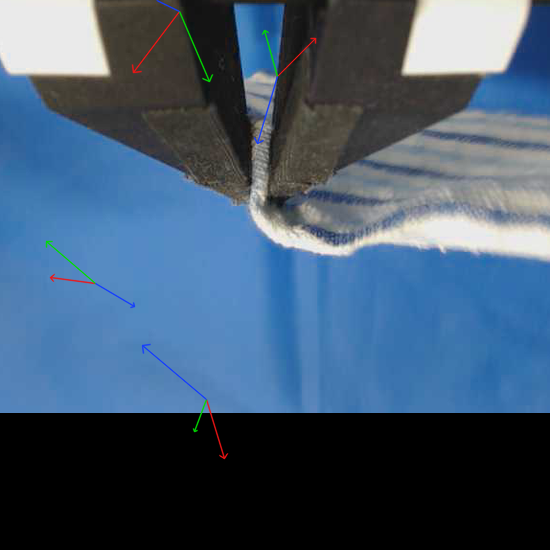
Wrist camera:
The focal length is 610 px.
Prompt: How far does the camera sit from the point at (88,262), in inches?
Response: 14.0

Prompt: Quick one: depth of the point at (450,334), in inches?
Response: 13.4

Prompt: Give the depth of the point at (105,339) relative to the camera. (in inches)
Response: 14.7

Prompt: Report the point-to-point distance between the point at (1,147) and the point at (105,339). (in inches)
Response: 5.1

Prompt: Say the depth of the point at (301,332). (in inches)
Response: 13.9

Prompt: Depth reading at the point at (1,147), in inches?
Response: 13.3

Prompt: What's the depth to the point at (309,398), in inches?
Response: 14.6

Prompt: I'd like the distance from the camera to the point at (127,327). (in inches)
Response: 14.5

